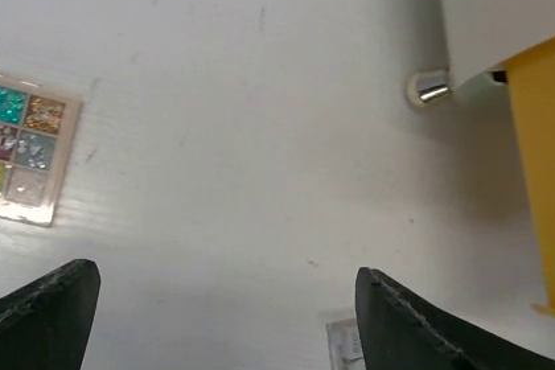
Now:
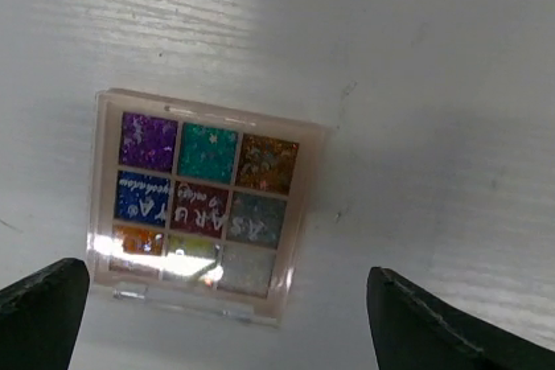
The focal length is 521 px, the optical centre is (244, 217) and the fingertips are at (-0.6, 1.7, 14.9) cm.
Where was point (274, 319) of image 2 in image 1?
[45, 221]
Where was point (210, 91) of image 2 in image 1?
[11, 67]
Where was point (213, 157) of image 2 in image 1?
[9, 107]
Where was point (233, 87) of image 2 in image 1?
[25, 66]
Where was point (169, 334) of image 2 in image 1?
out of view
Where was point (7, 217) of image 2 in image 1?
out of view
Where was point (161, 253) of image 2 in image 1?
out of view
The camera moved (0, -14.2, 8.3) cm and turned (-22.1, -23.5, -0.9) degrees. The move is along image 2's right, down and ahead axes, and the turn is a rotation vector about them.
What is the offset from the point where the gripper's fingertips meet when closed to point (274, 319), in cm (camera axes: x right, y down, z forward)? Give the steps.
Same point in image 1: (45, 221)
Lens distortion: small
With the camera's turn undone = (45, 221) rotated by (22.1, 23.5, 0.9) degrees = (266, 13)
Parallax in y = 13 - 319 = -306 px
Pixels from centre = 13 - 217 = -204 px
Depth = (focal length · move down - pixels from centre · move ahead) / parallax = (521 · (-14.2) - (-204) · 8.3) / (-306) = (-7398.2 - (-1693.2)) / (-306) = -5705 / (-306) = 18.6 cm
Right of the camera = (x - centre x) · depth / focal length = (274 - 244) · 18.6 / 521 = 1.1 cm
Down from the camera = (y - centre y) · depth / focal length = (319 - 217) · 18.6 / 521 = 3.6 cm
From the fingertips = (right, down, depth) - fingertips = (1.1, 3.6, 18.6) - (-0.6, 1.7, 14.9) = (1.7, 1.9, 3.7) cm
If I closed now, would that point be between the fingertips? no
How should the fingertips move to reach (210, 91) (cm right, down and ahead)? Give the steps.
Same point in image 1: (11, 67)
Lens distortion: small
With the camera's turn undone = (11, 67) rotated by (22.1, 23.5, 0.9) degrees = (223, -166)
Parallax in y = -166 - 91 = -257 px
Pixels from centre = -166 - 217 = -383 px
Depth = (focal length · move down - pixels from centre · move ahead) / parallax = (521 · (-14.2) - (-383) · 8.3) / (-257) = (-7398.2 - (-3178.9)) / (-257) = -4219.3 / (-257) = 16.4 cm
Right of the camera = (x - centre x) · depth / focal length = (210 - 244) · 16.4 / 521 = -1.1 cm
Down from the camera = (y - centre y) · depth / focal length = (91 - 217) · 16.4 / 521 = -4.0 cm
From the fingertips = (right, down, depth) - fingertips = (-1.1, -4.0, 16.4) - (-0.6, 1.7, 14.9) = (-0.5, -5.7, 1.5) cm
If I closed now, would that point be between the fingertips? no
